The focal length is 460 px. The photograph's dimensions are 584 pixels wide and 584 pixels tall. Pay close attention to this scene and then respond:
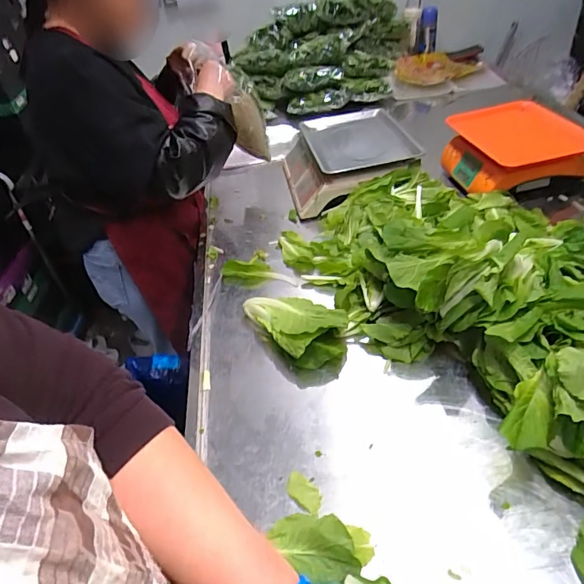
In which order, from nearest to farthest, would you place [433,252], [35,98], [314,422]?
[314,422], [433,252], [35,98]

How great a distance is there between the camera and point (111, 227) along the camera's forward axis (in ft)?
3.487

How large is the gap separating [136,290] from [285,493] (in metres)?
0.679

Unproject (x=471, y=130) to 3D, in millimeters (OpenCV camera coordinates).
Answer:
(449, -403, 1154)

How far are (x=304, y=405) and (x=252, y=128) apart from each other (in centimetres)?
74.0

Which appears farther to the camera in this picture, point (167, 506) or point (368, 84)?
point (368, 84)

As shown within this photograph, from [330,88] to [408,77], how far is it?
422 millimetres

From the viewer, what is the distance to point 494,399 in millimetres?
649

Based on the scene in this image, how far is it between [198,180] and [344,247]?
1.083 feet

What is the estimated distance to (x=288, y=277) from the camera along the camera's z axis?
954 mm

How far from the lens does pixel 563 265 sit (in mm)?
730

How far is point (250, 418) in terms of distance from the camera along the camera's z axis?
2.340 ft

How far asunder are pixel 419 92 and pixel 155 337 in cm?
134.7

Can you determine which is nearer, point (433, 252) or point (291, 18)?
point (433, 252)

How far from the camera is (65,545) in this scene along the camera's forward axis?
0.627ft

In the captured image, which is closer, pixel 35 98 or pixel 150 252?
pixel 35 98

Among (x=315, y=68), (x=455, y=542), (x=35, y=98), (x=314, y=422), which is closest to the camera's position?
(x=455, y=542)

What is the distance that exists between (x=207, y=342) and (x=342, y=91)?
112.7cm

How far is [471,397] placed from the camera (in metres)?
0.689

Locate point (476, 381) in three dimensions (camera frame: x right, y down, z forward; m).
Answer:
(0.286, 0.139, 0.715)

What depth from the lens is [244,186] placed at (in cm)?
147.4

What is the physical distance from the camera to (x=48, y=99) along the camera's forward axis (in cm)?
85.5

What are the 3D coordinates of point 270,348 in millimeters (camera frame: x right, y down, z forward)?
(-39, 102, 827)
